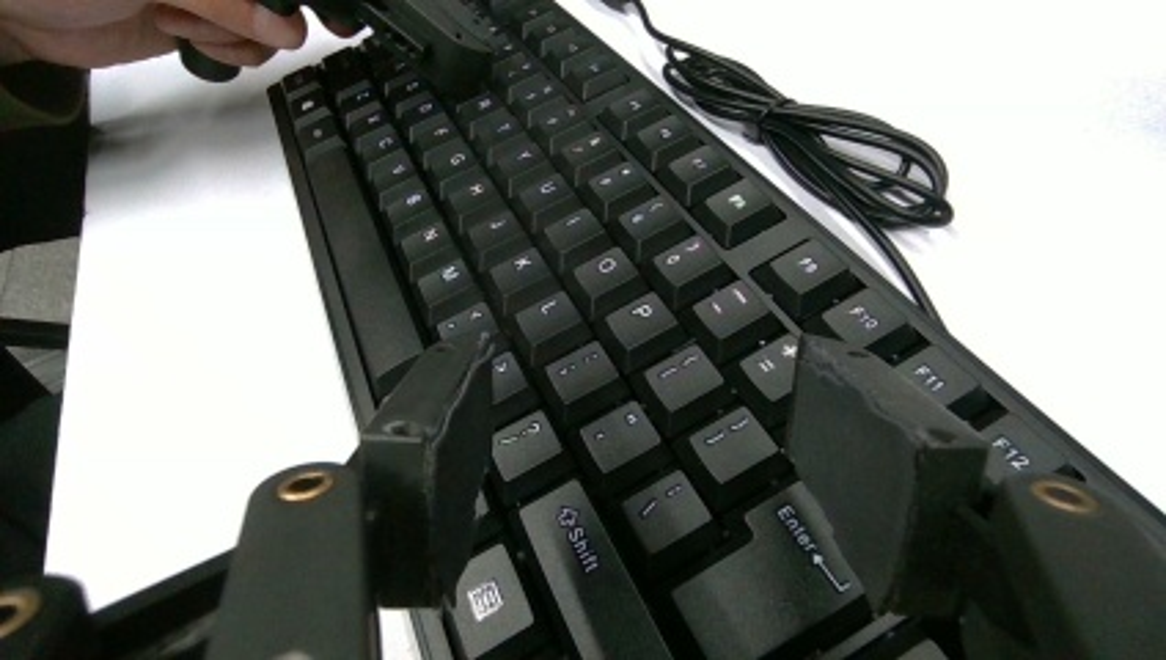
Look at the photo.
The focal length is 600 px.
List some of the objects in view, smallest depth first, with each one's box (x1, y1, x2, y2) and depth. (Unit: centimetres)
black computer keyboard: [270, 3, 1136, 660]; 15.5 cm
coiled black cable: [627, 0, 954, 324]; 19.0 cm

